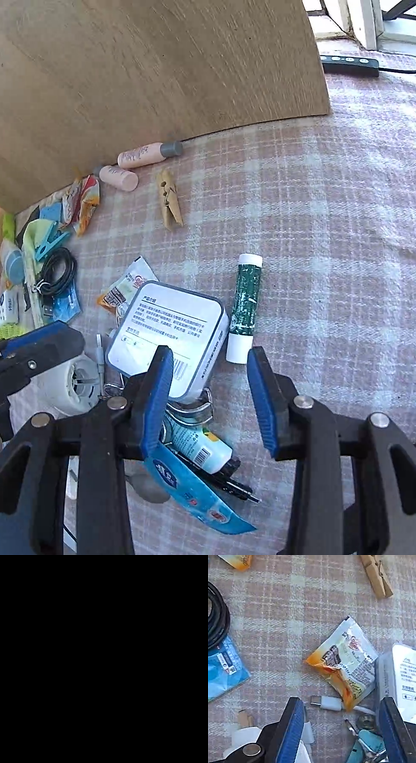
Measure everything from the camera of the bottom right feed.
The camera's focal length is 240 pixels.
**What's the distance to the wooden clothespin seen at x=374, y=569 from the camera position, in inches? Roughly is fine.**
7 in

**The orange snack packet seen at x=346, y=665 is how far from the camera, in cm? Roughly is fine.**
17 cm

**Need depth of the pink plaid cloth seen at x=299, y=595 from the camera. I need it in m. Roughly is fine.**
0.17 m

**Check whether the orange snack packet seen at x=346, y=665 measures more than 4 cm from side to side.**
yes

